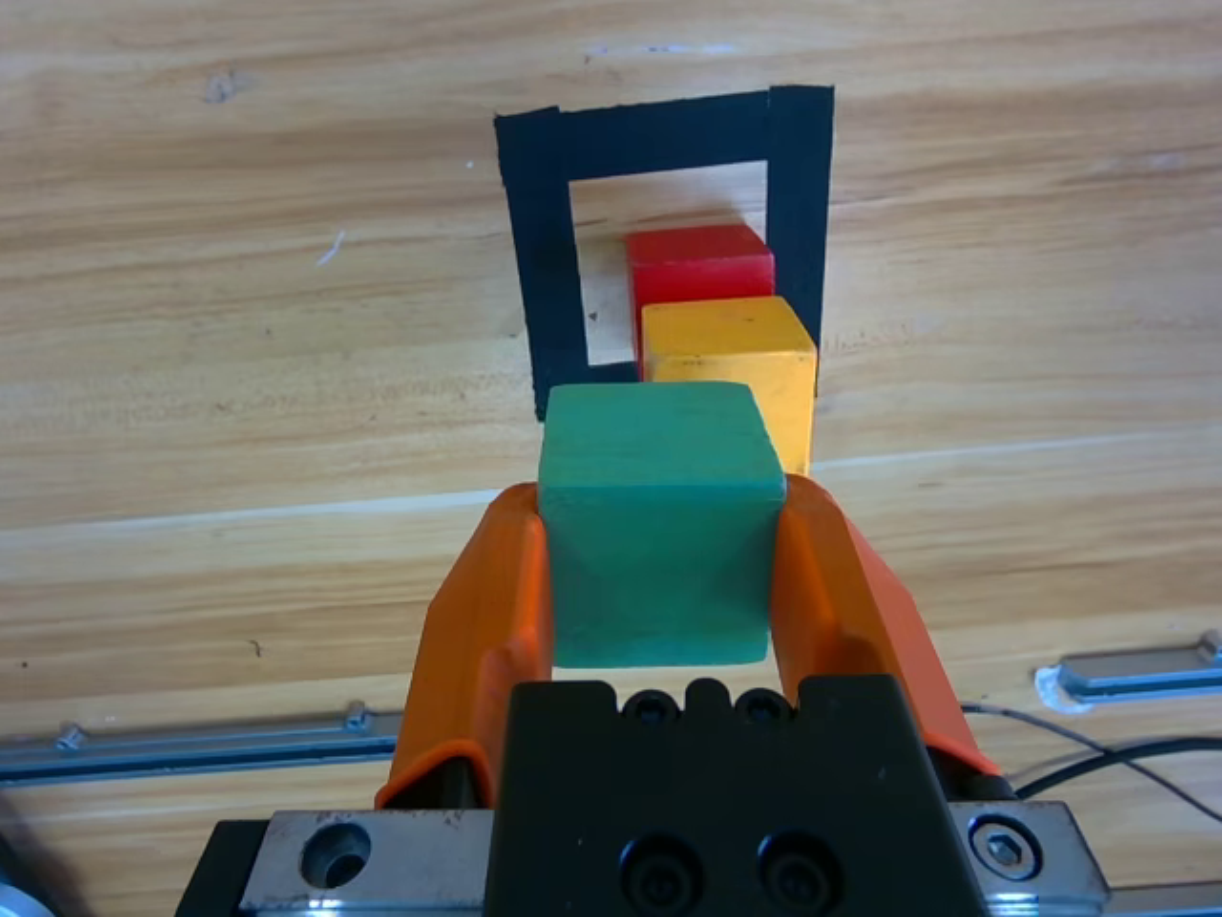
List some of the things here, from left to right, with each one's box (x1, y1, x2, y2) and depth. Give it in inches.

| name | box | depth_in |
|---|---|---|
| metal rail | [0, 701, 401, 787] | 13.3 |
| black tape square | [495, 86, 834, 420] | 9.0 |
| red cube | [626, 224, 775, 367] | 8.2 |
| yellow cube | [642, 296, 817, 474] | 7.2 |
| metal rail | [1058, 630, 1222, 703] | 13.0 |

